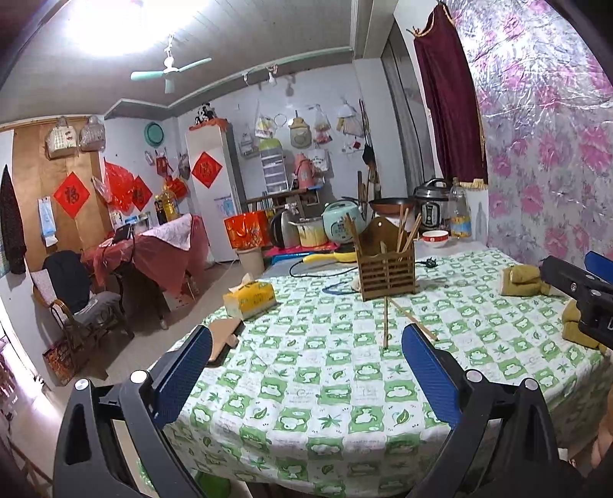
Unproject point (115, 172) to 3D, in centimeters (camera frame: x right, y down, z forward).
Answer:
(-201.0, -92.7, 171.8)

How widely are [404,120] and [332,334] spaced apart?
255.4cm

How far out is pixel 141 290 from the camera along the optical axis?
6.401 feet

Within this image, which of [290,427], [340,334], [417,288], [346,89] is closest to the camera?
[290,427]

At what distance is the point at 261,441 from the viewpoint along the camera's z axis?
0.750 feet

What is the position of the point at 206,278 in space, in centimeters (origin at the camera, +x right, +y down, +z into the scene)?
(-116.1, 20.1, 253.0)

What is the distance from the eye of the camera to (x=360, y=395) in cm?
28.2

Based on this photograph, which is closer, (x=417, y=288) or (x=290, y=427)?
(x=290, y=427)

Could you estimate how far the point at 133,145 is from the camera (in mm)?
2016

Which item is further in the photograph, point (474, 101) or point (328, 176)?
point (328, 176)

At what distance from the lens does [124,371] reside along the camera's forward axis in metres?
1.10

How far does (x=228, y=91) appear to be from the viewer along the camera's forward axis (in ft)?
7.53

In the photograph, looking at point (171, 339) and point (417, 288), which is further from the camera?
point (171, 339)

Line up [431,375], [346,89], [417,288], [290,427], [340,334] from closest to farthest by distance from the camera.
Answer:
[431,375] < [290,427] < [340,334] < [417,288] < [346,89]

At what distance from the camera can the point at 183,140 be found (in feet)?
8.64

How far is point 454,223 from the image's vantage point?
0.91 m

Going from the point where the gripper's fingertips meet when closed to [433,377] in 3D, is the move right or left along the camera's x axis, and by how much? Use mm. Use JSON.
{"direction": "right", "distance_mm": 49}

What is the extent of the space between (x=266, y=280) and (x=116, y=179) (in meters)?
2.22

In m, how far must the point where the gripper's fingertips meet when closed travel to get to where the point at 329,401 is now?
0.22

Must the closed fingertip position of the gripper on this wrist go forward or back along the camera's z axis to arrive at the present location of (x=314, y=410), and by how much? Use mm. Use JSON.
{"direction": "forward", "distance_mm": 138}

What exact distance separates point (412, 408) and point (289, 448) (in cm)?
16.1

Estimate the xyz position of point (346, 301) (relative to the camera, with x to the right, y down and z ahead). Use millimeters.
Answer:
(98, 103, 594)

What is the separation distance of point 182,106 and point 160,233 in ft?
6.66

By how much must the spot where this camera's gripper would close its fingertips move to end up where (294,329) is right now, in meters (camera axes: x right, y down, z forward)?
(-0.029, 0.114, 0.367)

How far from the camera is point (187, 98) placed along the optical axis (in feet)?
6.81

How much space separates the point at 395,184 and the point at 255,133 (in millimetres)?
1744

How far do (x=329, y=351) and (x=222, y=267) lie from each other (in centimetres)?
259.9
